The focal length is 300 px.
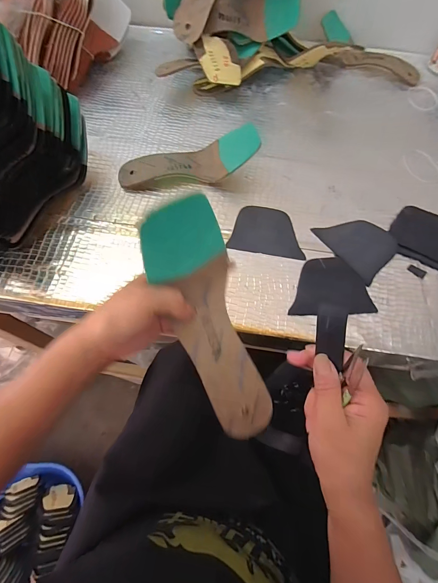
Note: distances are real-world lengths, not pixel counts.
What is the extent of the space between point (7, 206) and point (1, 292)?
12.0cm

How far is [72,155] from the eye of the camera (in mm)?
463

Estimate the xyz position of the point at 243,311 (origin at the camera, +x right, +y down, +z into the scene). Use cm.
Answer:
(3.3, 2.7, 40.7)

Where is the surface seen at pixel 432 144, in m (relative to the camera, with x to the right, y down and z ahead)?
(0.391, -0.270, 0.543)

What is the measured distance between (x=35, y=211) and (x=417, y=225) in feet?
1.918

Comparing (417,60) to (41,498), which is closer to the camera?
(417,60)

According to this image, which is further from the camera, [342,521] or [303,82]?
[303,82]

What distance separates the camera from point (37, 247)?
439mm

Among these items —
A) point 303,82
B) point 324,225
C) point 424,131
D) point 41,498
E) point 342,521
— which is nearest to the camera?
point 342,521

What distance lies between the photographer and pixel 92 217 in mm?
463

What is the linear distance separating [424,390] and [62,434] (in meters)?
1.092

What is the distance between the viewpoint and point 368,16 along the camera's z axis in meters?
0.656

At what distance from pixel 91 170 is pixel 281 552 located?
64.3 cm

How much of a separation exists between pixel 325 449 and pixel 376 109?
630 mm

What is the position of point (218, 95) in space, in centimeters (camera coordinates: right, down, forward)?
(-0.2, -39.5, 59.5)

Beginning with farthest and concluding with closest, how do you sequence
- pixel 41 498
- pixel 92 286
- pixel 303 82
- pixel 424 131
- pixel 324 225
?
1. pixel 41 498
2. pixel 303 82
3. pixel 424 131
4. pixel 324 225
5. pixel 92 286

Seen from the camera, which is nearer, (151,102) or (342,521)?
(342,521)

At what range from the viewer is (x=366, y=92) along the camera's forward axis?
60.6 centimetres

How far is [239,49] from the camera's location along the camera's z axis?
589 millimetres

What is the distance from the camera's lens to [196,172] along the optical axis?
1.625 feet

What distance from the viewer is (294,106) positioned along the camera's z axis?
571mm

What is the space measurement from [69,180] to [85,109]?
19.5cm

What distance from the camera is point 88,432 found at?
3.256 ft
